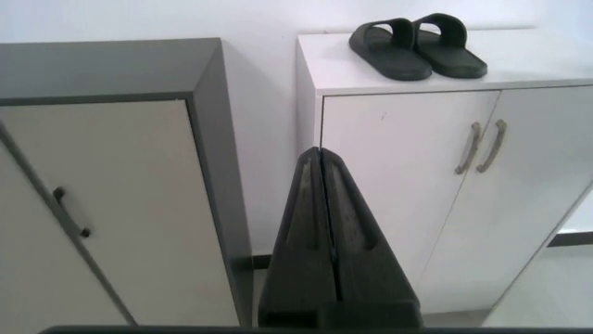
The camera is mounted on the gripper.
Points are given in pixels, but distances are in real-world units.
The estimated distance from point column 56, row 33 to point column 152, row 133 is 36.5 centimeters.
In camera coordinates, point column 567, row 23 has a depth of 59.5 centimeters.
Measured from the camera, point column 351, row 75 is 39.5 centimeters away.
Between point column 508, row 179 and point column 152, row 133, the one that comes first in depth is point column 152, row 133.
